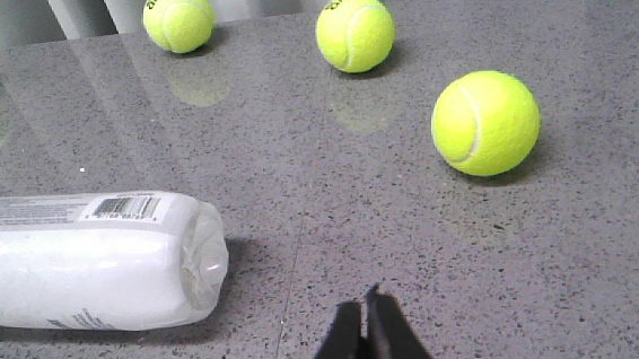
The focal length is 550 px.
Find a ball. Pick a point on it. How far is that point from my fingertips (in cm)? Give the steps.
Where the fingertips would meet: pixel (372, 340), depth ≈ 11.7 cm
Ball: pixel (486, 116), depth ≈ 33.1 cm
Ahead = object depth - fingertip depth = 33.1 - 11.7 = 21.4 cm
Right of the fingertips ≈ 7.3 cm
Down from the fingertips ≈ -7.4 cm
Straight-line distance = sqrt(ahead^2 + right^2 + down^2) = sqrt(21.4^2 + 7.3^2 + (-7.4)^2) = 23.8 cm
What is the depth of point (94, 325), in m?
0.284
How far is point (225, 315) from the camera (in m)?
0.312
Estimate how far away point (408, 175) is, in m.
0.381
